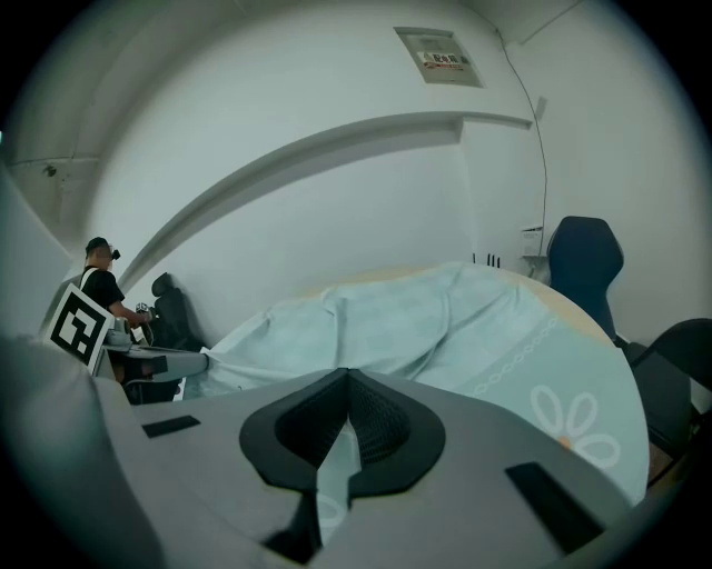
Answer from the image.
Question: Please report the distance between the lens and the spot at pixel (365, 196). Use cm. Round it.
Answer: The camera is 90 cm from the spot at pixel (365, 196).

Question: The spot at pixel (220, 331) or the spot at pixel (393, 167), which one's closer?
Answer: I'd say the spot at pixel (393, 167).

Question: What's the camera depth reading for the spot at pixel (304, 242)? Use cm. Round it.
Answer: The camera is 100 cm from the spot at pixel (304, 242).

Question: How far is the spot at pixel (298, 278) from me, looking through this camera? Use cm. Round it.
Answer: Around 108 cm.

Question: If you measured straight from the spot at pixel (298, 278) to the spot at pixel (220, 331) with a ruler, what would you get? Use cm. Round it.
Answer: Close to 96 cm.

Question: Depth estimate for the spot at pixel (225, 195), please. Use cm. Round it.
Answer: Roughly 86 cm from the viewpoint.

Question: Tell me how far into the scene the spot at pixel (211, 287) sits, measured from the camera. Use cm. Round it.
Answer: 110 cm or so.

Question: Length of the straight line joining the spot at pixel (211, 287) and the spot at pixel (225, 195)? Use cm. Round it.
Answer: About 71 cm.

